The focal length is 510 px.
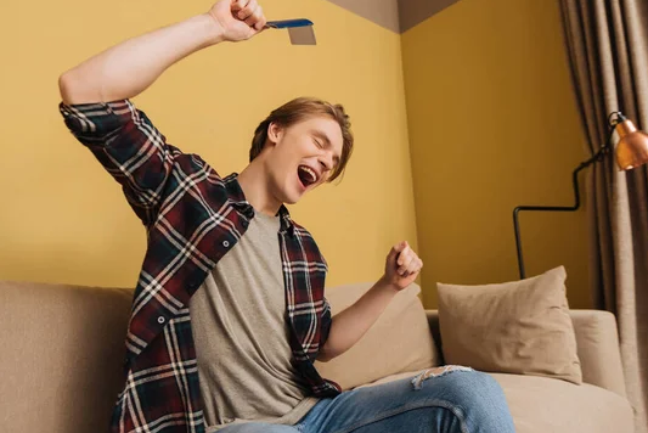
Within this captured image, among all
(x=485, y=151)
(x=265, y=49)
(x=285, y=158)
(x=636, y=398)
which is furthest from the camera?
(x=485, y=151)

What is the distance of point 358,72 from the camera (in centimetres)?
261

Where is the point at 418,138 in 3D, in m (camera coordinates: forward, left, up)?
(2.84, -0.53, 0.44)

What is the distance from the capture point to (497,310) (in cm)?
172

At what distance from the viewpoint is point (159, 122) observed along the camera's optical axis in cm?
172

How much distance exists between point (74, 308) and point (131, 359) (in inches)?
10.7

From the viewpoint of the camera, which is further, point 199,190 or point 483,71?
point 483,71

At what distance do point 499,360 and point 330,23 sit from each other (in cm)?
173

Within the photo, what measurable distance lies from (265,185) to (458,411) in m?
0.61

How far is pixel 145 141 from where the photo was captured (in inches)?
34.3

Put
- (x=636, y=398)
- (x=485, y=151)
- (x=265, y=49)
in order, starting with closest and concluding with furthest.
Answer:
(x=636, y=398)
(x=265, y=49)
(x=485, y=151)

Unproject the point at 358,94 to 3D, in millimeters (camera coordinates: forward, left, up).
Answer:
(2587, -173, 623)

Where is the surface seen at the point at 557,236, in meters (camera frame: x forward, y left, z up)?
(2.27, -1.03, -0.09)

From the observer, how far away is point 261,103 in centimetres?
210

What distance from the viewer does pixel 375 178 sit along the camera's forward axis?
8.53 ft

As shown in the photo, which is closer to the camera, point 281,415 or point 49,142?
point 281,415

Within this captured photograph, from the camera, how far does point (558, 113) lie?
7.45 feet

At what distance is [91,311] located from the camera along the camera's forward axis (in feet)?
3.61

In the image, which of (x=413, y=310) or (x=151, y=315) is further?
(x=413, y=310)

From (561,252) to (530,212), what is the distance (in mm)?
229

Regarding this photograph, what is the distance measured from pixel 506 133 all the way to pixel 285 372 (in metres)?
1.86

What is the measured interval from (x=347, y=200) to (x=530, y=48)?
1102 millimetres

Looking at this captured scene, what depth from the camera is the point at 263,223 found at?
1113 millimetres
